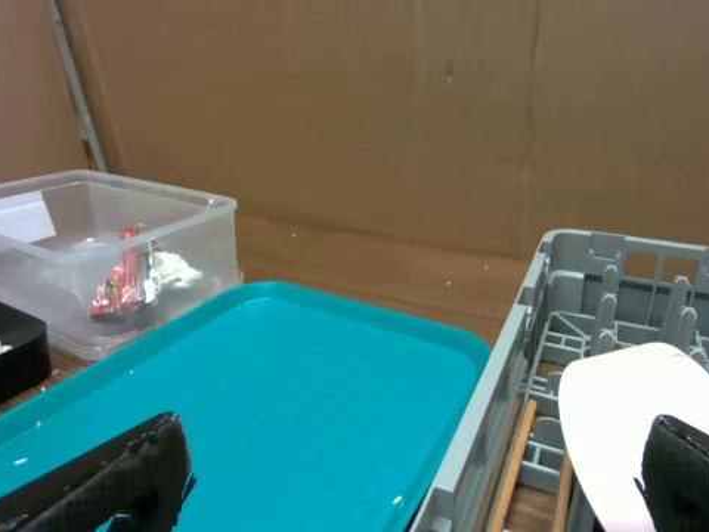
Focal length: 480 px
Please report the distance between the lens and the grey dish rack at [570, 324]. Report lengths in cm. No need to be exact. Write numbers in words.

Forty-five centimetres.

